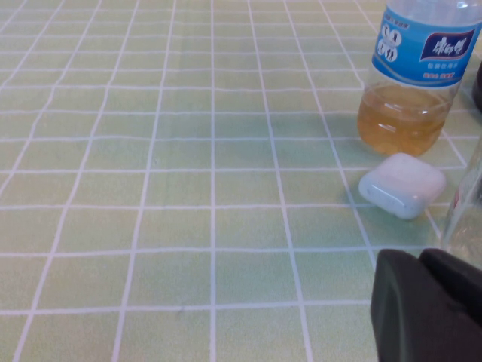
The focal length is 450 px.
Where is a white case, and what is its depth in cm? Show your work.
Location: (402, 185)
Opposite edges: (374, 169), (432, 201)
Apparent size = sqrt((432 - 374)^2 + (201 - 169)^2) = 66 px
Real size: about 4.2 cm
Depth = focal length * real size / apparent size = 450 * 4.2 / 66 = 28.6 cm
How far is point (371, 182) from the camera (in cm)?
30.7
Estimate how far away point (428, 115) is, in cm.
32.5
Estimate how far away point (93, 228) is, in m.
0.29
